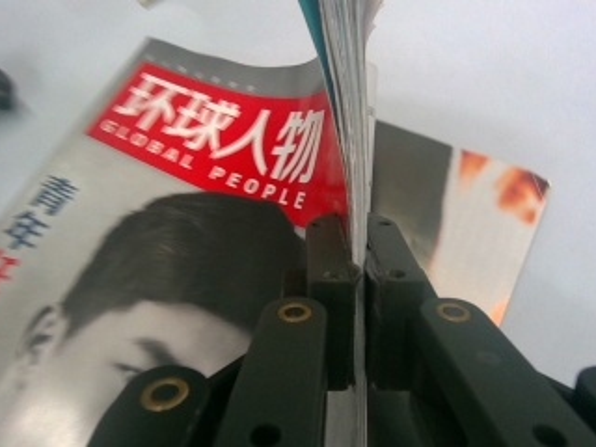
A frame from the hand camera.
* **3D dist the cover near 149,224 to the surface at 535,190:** 155 millimeters.
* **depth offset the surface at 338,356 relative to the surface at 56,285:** -89 millimeters.
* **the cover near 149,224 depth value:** 172 millimeters.
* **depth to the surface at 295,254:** 156 millimeters.
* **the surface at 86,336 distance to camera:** 157 millimeters.
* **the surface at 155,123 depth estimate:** 194 millimeters.
